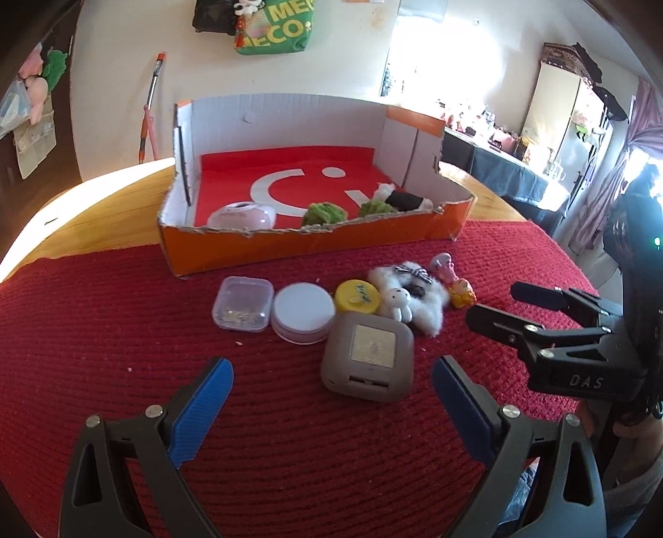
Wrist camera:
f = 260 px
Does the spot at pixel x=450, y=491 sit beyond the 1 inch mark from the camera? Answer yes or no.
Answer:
yes
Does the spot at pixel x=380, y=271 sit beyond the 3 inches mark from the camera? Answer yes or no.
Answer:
yes
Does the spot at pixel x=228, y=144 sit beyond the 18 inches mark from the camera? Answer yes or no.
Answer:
no
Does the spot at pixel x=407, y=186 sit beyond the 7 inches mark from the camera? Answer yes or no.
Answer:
yes
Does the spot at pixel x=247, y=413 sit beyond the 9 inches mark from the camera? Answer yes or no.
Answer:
no
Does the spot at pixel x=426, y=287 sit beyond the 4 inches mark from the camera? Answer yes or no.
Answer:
yes
